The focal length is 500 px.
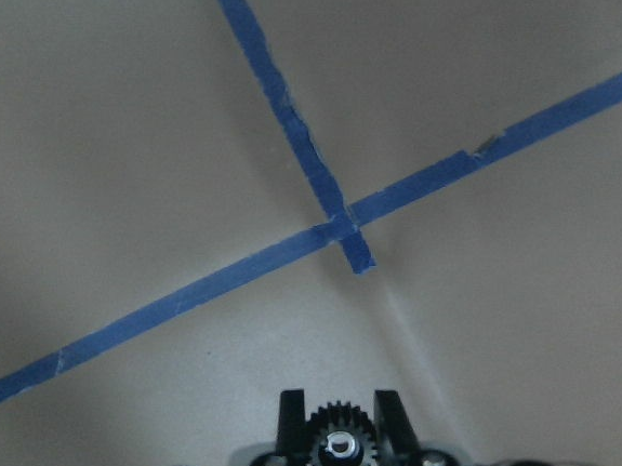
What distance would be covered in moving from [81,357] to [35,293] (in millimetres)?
34

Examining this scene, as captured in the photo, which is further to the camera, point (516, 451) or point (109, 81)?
point (516, 451)

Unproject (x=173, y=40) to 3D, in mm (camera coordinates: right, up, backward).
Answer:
(-52, 74, -192)

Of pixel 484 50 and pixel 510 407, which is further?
pixel 510 407

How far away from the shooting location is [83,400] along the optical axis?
0.730ft

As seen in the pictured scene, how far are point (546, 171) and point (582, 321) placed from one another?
0.211 ft

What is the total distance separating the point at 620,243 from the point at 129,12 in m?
0.211

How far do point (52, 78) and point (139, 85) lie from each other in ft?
0.114

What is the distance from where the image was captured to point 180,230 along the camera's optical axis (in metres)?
0.206

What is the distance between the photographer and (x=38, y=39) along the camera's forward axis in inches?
7.63

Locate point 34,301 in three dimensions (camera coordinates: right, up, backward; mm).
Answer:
(-119, -29, -214)

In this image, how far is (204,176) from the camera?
0.661 ft

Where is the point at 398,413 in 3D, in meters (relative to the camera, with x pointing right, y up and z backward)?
(0.024, -0.049, -0.137)

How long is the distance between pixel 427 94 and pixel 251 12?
0.073 m

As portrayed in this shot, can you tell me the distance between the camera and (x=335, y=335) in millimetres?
212

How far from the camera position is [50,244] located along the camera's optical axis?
0.209 m

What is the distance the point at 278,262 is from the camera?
0.207 meters

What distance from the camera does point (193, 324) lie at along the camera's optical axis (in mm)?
214

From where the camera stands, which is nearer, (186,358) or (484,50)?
(484,50)

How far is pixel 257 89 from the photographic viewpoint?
19.4 centimetres

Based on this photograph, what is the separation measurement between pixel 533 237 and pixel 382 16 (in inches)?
4.08
